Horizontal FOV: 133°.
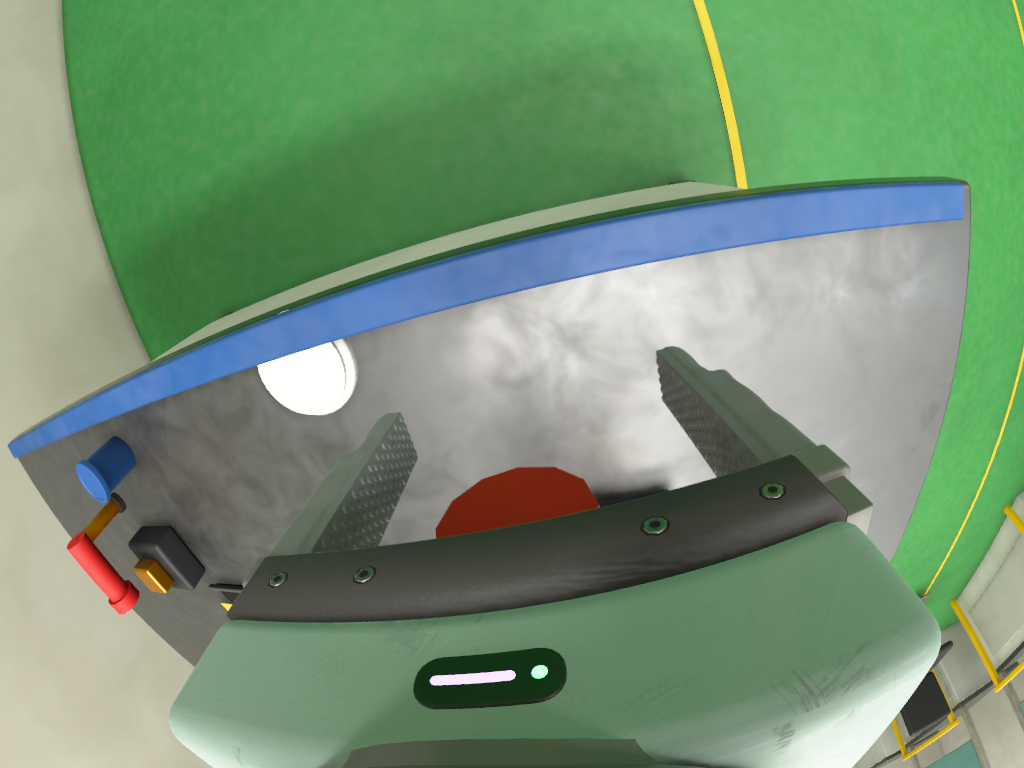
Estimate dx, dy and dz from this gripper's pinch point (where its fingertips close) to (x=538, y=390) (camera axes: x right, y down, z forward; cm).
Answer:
(1.3, -0.5, 17.1)

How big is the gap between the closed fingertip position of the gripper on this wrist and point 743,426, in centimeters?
9.7

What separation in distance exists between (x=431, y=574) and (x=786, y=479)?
62 millimetres

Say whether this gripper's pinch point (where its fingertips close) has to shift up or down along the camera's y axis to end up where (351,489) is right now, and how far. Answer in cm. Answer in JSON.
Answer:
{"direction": "down", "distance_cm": 2.3}

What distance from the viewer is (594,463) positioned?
15.25 inches

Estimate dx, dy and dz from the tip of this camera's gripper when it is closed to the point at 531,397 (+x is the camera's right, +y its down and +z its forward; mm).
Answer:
(8, 1, 174)

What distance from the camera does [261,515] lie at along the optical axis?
0.456m

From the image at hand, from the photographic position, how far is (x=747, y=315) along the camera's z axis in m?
0.315

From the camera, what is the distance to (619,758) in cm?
3.0

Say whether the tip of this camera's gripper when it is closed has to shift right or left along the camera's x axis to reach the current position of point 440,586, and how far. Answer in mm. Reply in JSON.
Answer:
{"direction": "left", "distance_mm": 20}

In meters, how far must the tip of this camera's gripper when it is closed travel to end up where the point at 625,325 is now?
0.170

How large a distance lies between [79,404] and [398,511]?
1.568ft

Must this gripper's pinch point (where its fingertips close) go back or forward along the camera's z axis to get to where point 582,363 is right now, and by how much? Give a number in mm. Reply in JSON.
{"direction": "forward", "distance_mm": 158}

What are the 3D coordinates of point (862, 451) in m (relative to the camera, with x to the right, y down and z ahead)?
(0.380, 0.073, 0.369)

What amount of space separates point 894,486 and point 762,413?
51.2 cm

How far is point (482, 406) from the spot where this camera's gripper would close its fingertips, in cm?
18.4

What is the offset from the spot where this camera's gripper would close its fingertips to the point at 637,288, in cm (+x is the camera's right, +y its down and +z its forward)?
(8.5, -8.0, 12.7)

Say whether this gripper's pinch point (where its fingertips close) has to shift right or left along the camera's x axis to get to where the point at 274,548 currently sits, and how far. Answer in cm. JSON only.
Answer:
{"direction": "left", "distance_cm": 7.4}

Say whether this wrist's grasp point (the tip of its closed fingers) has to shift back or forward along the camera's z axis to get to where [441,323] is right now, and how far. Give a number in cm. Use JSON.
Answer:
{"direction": "forward", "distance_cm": 14.9}

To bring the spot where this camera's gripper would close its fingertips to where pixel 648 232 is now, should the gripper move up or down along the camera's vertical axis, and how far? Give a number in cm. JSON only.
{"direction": "up", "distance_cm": 11.2}
